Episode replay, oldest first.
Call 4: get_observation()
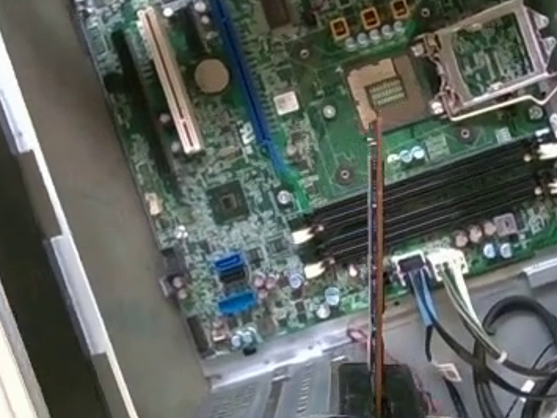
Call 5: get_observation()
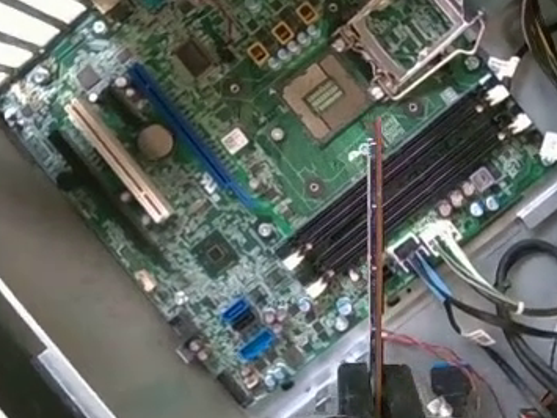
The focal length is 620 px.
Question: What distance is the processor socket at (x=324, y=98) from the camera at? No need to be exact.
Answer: 36 cm.

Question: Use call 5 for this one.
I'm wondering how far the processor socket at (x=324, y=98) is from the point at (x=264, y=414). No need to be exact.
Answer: 19 cm.

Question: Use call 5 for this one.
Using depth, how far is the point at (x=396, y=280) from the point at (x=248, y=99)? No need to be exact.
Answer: 14 cm.

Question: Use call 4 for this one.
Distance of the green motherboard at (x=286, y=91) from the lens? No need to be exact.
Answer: 37 cm.

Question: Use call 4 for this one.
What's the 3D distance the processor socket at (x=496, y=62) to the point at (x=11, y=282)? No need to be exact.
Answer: 28 cm.

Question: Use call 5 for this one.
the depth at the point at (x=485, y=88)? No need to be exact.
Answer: 34 cm.

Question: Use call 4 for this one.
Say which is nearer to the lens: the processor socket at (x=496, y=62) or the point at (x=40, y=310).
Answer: The point at (x=40, y=310).

